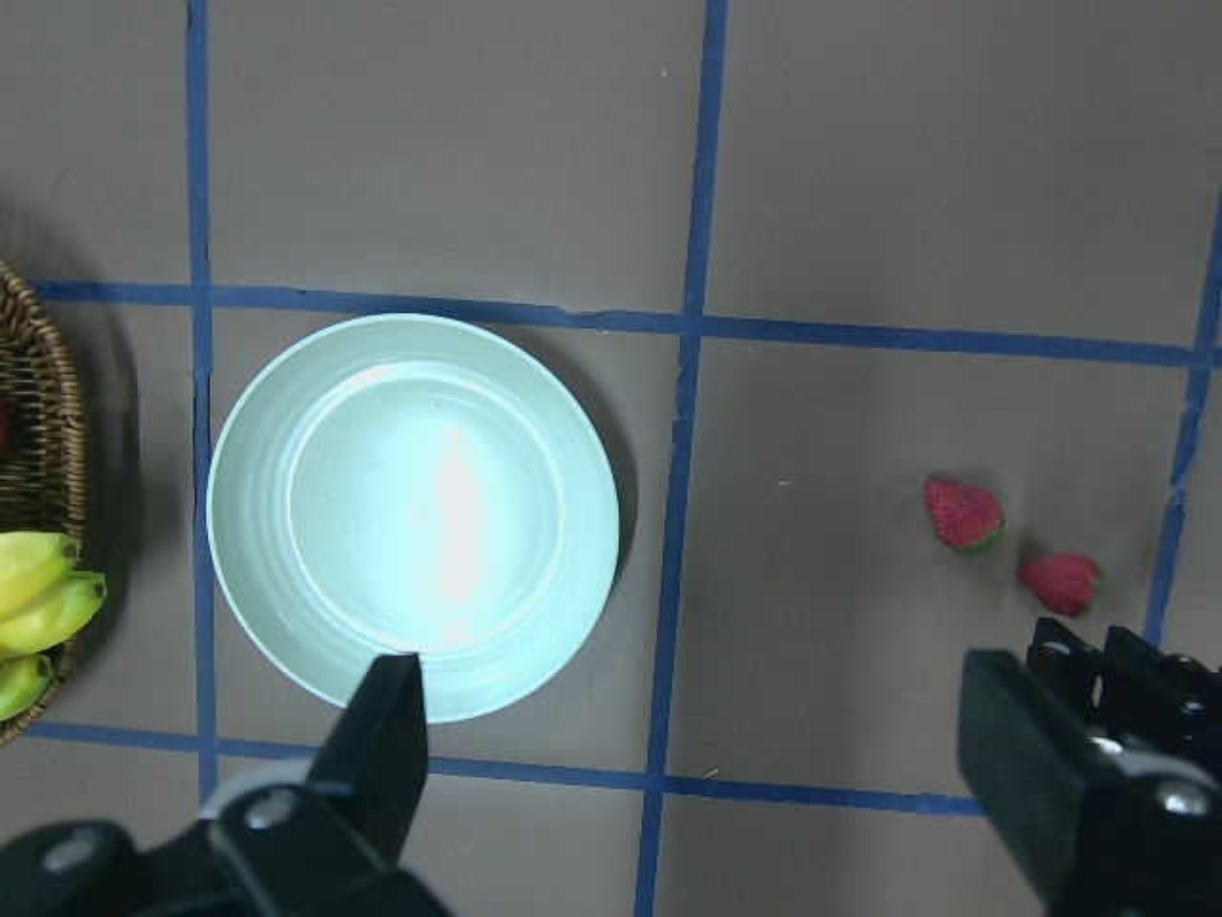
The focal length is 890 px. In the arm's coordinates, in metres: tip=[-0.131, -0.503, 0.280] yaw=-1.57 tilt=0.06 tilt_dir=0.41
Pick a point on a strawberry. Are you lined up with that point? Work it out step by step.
Strawberry: at (965, 514)
Spot straight below the gripper: (677, 450)
Gap right in the image ≈ 0.131 m
Gap up in the image ≈ -0.028 m
Image right, in the arm's axes = (cos(yaw), sin(yaw)) = (cos(-1.57), sin(-1.57)) = (0.001, -1.000)
Image up, in the arm's axes = (-sin(yaw), cos(yaw)) = (1.000, 0.001)
Move = gap right × image right + gap up × image up = 0.131 × (0.001, -1.000) + (-0.028) × (1.000, 0.001) = (-0.028, -0.131) m
Goal = tip + move = (-0.131, -0.503) + (-0.028, -0.131) = (-0.159, -0.634) m
Length of the move = √((-0.028)² + (-0.131)²) = 0.134 m
Lined up (within 0.02 m)? 0.134 ≥ 0.02, so no
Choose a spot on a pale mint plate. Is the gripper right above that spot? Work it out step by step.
Pale mint plate: at (413, 488)
Spot straight below the gripper: (677, 450)
Gap right in the image ≈ -0.129 m
Gap up in the image ≈ -0.016 m
Image right, in the arm's axes = (cos(yaw), sin(yaw)) = (cos(-1.57), sin(-1.57)) = (0.001, -1.000)
Image up, in the arm's axes = (-sin(yaw), cos(yaw)) = (1.000, 0.001)
Move = gap right × image right + gap up × image up = -0.129 × (0.001, -1.000) + (-0.016) × (1.000, 0.001) = (-0.016, 0.129) m
Goal = tip + move = (-0.131, -0.503) + (-0.016, 0.129) = (-0.147, -0.374) m
Length of the move = √((-0.016)² + 0.129²) = 0.130 m
Lined up (within 0.02 m)? 0.130 ≥ 0.02, so no
